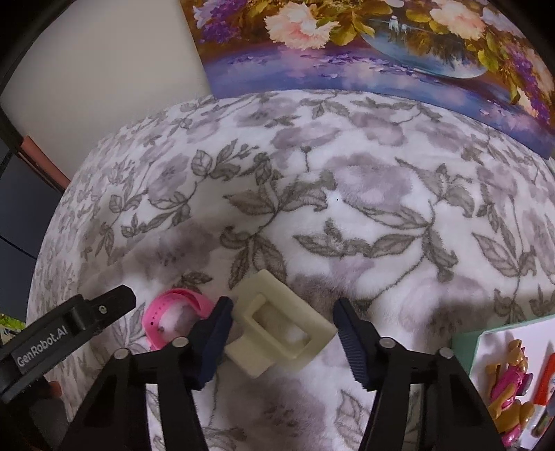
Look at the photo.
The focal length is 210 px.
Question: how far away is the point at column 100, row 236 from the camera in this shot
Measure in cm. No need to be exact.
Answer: It's about 21 centimeters away.

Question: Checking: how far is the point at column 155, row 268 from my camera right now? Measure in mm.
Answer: It's about 163 millimeters away.

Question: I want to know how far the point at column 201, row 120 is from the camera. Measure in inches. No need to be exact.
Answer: Its depth is about 10 inches.

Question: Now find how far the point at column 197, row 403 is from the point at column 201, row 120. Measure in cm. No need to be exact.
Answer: About 33 centimeters apart.

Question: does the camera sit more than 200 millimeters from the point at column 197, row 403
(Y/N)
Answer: N

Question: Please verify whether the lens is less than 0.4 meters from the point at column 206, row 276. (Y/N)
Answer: Y

